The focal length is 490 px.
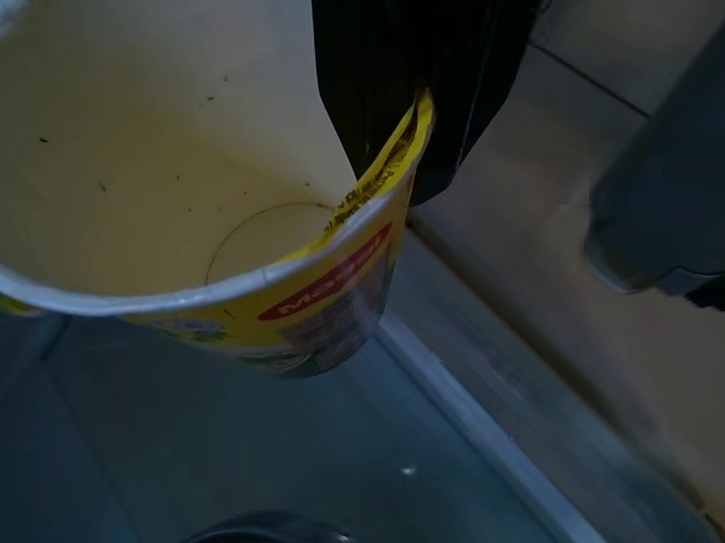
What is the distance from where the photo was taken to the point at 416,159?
0.063 metres

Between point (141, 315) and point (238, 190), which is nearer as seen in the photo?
point (141, 315)

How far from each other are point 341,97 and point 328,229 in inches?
0.98

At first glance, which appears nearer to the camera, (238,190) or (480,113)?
(480,113)

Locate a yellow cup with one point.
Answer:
(194,189)

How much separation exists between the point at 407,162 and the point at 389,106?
0.044 feet

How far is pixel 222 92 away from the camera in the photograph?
0.383 ft

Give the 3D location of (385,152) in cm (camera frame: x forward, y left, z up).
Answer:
(6.4, -0.3, 1.6)

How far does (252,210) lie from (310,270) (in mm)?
105

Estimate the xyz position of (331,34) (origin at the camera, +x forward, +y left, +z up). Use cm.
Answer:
(6.4, 0.4, 3.1)

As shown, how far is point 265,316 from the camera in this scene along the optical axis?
0.218 ft

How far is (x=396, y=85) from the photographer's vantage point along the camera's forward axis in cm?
6.7

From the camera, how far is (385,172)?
2.41 inches

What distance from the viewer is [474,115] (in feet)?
0.240

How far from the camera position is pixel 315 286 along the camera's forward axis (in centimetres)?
6.4

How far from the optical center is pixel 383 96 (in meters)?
0.069
